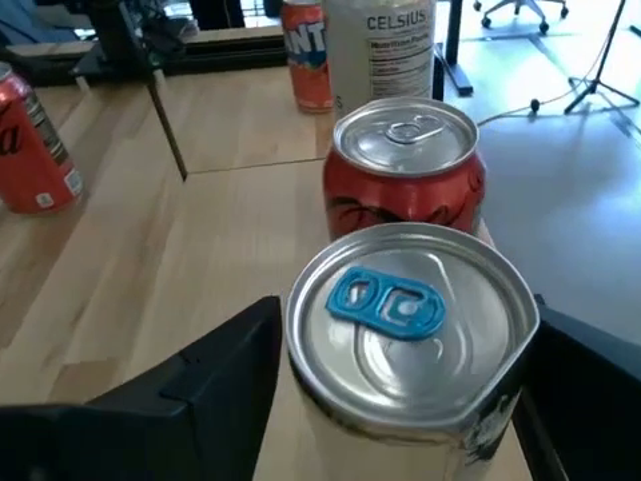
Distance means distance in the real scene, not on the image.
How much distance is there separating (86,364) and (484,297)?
0.988 feet

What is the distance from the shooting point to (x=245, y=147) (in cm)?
49.1

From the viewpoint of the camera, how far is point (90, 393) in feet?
0.965

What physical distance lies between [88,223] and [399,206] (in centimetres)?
36.4

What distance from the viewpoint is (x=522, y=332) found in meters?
0.085

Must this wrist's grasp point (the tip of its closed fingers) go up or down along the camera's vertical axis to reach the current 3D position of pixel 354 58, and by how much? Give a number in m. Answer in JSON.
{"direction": "up", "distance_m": 0.107}

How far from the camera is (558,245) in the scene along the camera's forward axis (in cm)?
147.4

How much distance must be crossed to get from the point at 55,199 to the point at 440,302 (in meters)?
0.430

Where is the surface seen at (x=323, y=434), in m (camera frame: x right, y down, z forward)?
(0.001, 0.039, 0.086)

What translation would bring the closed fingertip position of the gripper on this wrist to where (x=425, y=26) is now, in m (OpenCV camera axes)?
(0.028, -0.121, 0.094)

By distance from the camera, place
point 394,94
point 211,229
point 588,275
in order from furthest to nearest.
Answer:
point 588,275, point 211,229, point 394,94

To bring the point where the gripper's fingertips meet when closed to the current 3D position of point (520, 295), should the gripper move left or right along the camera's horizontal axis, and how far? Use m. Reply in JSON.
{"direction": "right", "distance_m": 0.022}

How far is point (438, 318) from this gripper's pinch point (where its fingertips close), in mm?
19

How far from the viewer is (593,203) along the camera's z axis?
63.22 inches

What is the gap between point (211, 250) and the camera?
0.312 m

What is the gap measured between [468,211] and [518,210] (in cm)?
164.0

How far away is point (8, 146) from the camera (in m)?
0.378

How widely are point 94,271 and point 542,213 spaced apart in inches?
63.80

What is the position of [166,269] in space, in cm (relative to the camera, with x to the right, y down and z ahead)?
(-10.3, 2.0, 30.4)

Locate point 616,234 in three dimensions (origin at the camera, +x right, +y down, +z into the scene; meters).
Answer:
(1.085, -0.022, 1.477)

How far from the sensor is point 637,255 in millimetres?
1395

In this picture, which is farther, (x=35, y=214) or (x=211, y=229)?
(x=35, y=214)

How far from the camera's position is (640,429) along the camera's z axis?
5.9 cm

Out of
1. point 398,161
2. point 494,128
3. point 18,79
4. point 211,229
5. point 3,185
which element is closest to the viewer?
point 398,161

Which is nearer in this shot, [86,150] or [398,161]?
[398,161]
